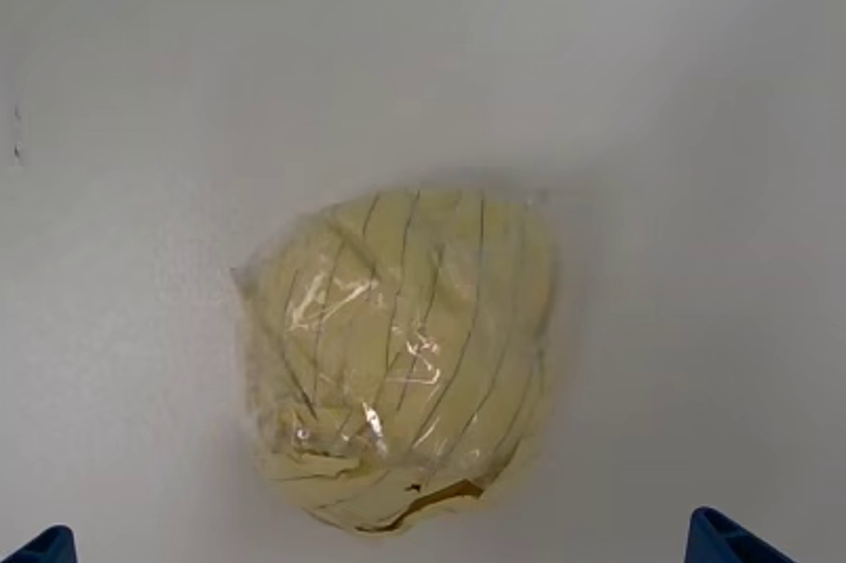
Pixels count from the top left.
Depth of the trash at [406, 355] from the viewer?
5.5 in

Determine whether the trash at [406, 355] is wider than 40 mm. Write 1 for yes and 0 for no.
1

